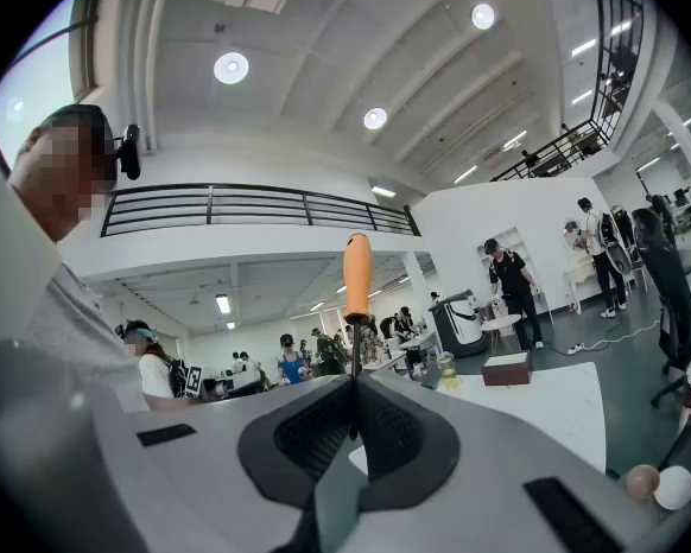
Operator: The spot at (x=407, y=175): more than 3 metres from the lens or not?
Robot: Yes.
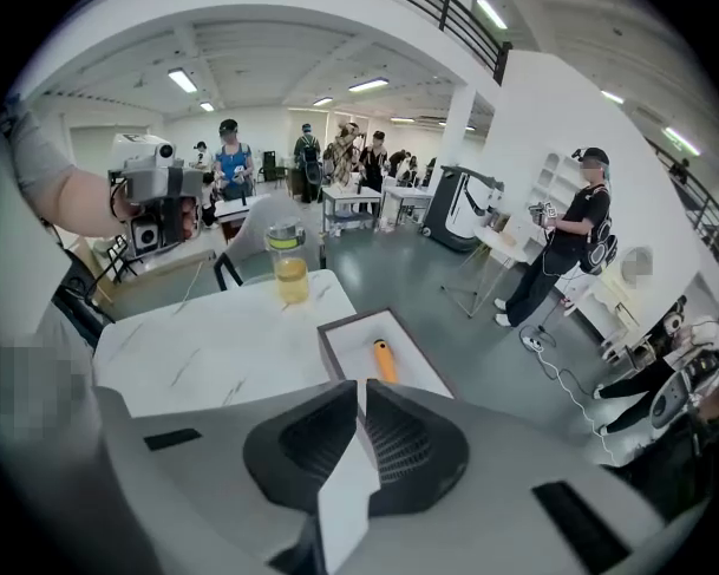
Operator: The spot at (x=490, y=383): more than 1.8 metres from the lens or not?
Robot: No.
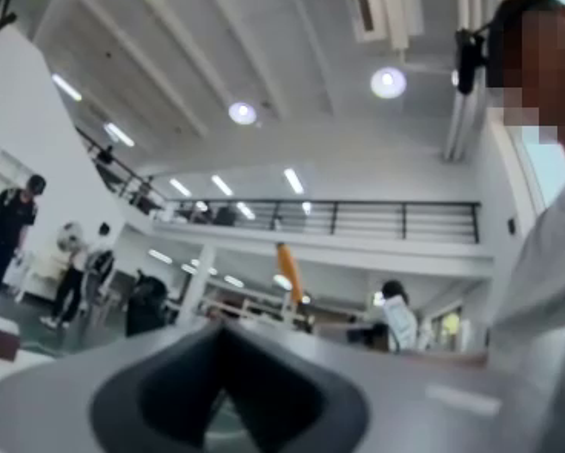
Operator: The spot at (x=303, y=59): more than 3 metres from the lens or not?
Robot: Yes.
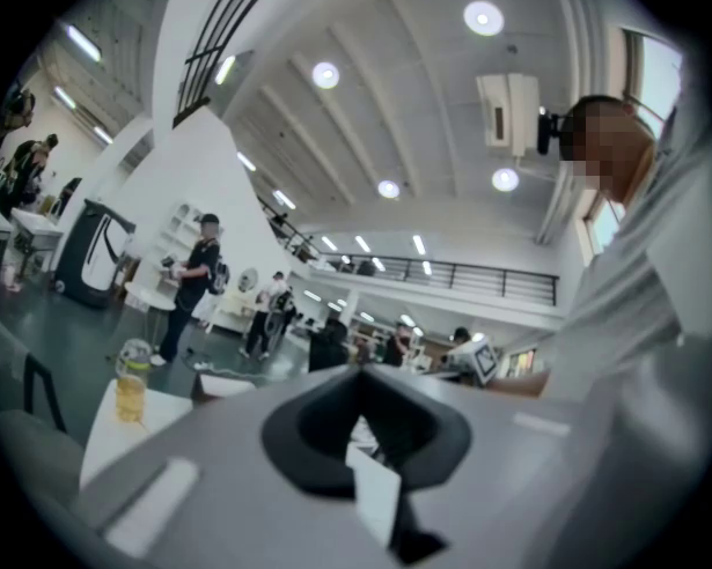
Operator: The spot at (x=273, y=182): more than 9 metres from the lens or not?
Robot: No.
